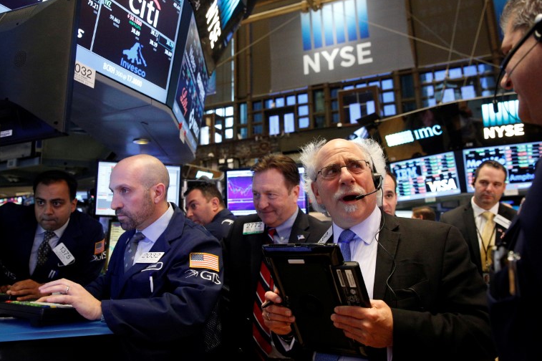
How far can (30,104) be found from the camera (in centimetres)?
124

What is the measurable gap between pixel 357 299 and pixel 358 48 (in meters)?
6.17

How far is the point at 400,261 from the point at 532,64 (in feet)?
2.60

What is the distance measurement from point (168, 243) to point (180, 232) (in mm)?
79

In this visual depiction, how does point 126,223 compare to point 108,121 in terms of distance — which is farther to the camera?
point 108,121

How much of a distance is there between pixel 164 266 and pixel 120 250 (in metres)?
0.42

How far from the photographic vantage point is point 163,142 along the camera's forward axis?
12.2ft

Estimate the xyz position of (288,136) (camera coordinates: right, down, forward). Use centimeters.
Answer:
(55, -140, 1258)

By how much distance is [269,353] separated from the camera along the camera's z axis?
5.82 feet

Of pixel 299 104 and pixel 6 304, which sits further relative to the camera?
pixel 299 104

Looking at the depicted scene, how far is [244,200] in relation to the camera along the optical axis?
386cm

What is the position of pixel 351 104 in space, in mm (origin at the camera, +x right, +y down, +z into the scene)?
(2416, -2298, 11880)

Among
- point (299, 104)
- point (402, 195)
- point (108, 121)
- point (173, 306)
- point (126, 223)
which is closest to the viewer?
point (173, 306)

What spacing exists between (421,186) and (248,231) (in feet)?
12.5

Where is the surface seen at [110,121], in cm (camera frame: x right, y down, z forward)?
(-122, -45, 303)

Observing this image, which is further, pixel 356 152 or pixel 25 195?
pixel 25 195

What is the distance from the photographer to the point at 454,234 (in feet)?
4.57

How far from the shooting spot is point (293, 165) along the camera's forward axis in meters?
2.58

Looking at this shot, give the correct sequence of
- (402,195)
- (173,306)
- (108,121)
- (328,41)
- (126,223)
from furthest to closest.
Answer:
(328,41), (402,195), (108,121), (126,223), (173,306)

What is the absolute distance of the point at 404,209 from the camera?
5.89 m

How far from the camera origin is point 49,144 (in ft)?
13.1

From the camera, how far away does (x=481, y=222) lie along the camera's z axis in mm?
3431

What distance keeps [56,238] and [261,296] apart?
56.1 inches
